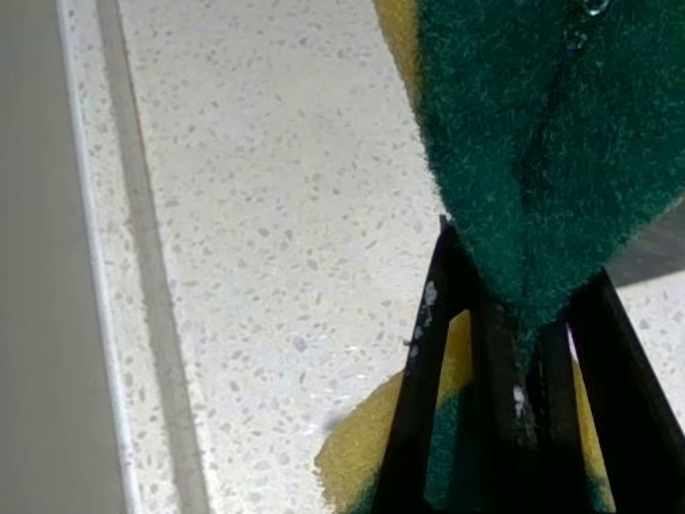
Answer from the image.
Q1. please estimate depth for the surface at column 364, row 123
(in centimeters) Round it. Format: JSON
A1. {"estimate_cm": 38}

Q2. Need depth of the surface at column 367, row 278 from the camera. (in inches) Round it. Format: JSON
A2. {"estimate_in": 14}

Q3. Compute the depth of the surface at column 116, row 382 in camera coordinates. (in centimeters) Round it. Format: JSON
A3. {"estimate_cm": 30}

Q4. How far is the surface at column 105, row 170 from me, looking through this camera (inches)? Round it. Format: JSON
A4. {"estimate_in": 13}

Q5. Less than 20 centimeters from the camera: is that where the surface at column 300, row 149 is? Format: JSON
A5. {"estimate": false}

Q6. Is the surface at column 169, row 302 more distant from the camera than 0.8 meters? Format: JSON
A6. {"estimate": false}

